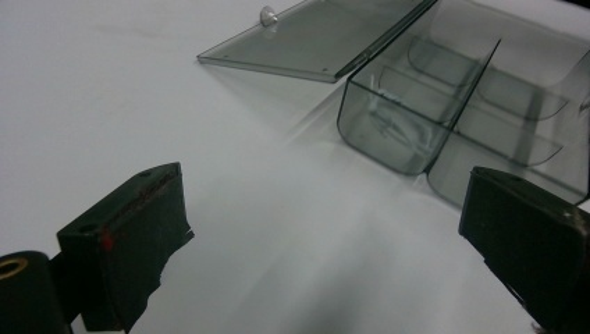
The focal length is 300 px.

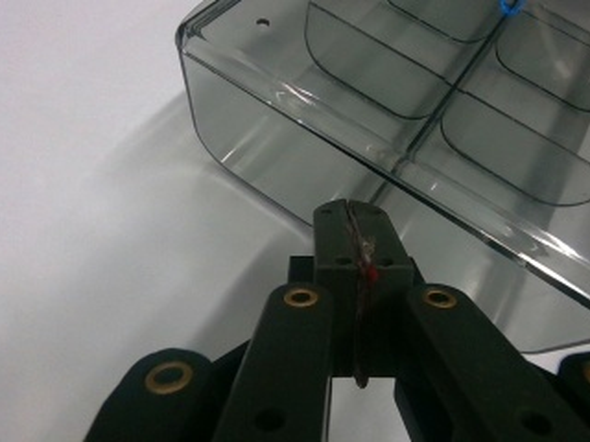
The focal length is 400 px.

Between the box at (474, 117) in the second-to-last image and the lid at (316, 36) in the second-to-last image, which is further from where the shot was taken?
the lid

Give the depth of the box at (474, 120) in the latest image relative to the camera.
158 mm

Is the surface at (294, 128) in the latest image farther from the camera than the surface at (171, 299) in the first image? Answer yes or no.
no

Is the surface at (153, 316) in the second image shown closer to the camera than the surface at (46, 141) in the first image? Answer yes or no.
yes

